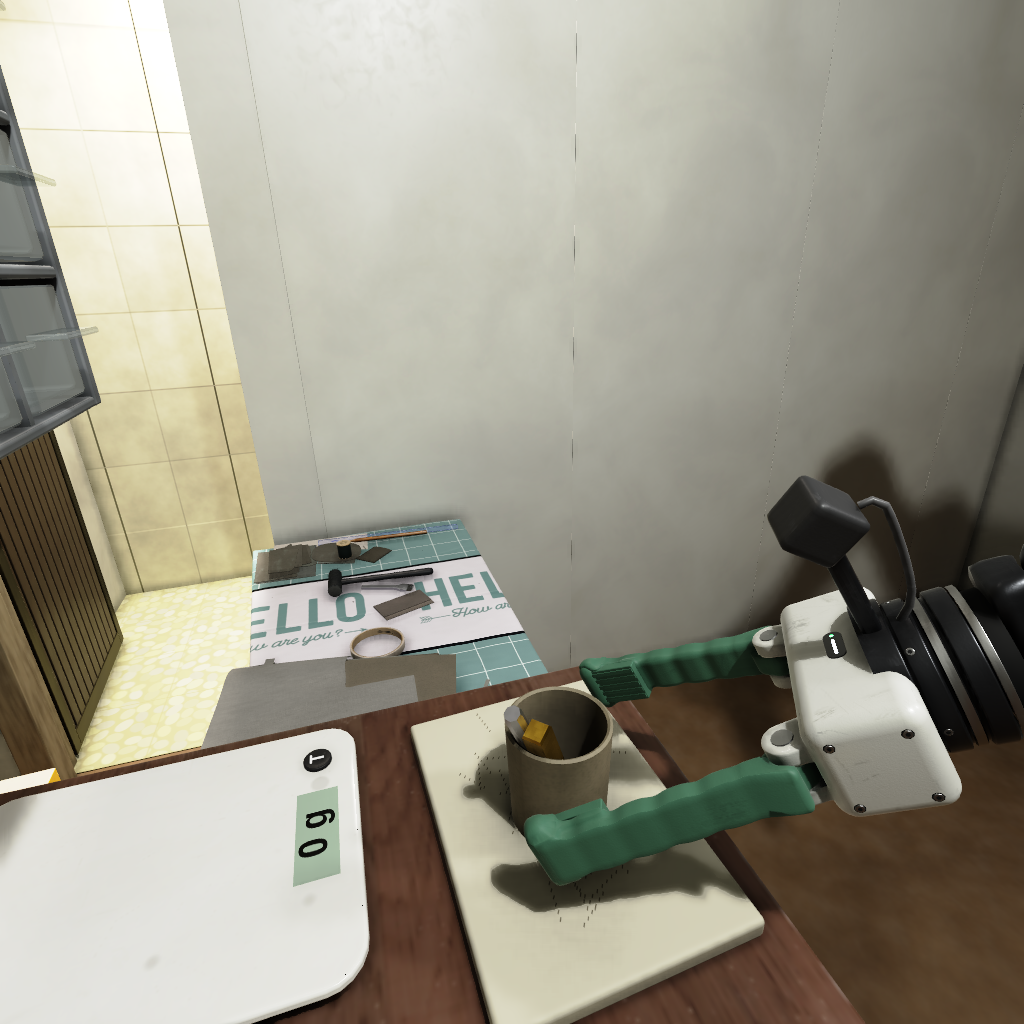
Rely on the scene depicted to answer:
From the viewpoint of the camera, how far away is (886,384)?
165.1 centimetres

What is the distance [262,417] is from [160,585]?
54.92 inches

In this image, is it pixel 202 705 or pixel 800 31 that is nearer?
pixel 800 31

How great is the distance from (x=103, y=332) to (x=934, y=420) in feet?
8.544

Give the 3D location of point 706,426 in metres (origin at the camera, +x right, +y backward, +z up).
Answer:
(0.507, -1.527, 0.223)

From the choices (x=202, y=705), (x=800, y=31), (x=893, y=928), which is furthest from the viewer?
(x=202, y=705)

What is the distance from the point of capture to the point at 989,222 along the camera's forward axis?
1.554 m

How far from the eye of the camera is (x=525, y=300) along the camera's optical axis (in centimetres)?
127.5

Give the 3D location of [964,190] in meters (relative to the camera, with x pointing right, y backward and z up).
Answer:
(1.157, -1.497, 0.822)

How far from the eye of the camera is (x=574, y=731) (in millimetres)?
358

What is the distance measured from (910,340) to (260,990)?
1.948m

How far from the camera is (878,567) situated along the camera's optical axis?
1.916 m

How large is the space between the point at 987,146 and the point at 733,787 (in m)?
1.949

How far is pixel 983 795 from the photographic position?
1.277m

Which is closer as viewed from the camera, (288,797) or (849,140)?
(288,797)

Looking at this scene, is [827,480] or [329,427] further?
[827,480]

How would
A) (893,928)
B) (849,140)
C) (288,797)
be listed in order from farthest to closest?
1. (849,140)
2. (893,928)
3. (288,797)

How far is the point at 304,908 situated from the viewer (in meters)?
0.294

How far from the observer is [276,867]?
31.5 centimetres

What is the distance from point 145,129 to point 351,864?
218.6cm

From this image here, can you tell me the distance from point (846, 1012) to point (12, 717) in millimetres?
1571

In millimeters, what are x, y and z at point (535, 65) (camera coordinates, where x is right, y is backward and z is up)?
(45, -1120, 855)

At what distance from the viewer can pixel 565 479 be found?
4.796ft
